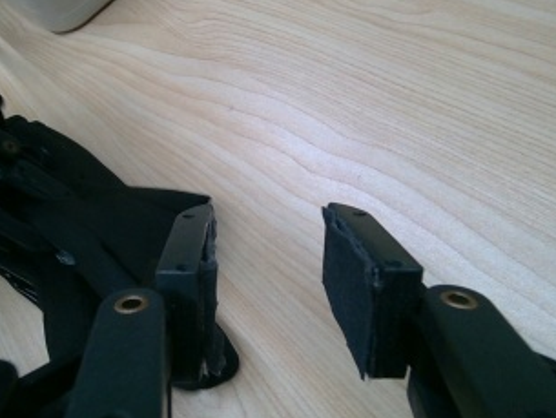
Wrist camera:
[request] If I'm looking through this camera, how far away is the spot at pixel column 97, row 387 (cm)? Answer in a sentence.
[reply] The spot at pixel column 97, row 387 appears at a camera distance of 4.9 centimetres.
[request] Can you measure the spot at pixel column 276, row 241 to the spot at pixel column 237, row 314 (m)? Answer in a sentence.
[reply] distance from the spot at pixel column 276, row 241 to the spot at pixel column 237, row 314 is roughly 0.040 metres
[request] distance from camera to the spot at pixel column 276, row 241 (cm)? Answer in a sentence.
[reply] The spot at pixel column 276, row 241 lies at roughly 19.7 centimetres from the camera.
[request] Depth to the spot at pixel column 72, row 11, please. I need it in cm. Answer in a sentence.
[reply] From the lens, the spot at pixel column 72, row 11 is about 30.4 centimetres away.
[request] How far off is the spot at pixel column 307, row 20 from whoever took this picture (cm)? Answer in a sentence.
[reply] Seen from the camera, the spot at pixel column 307, row 20 lies at a depth of 26.6 centimetres.
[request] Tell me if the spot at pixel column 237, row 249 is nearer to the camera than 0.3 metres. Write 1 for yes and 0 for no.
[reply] 1
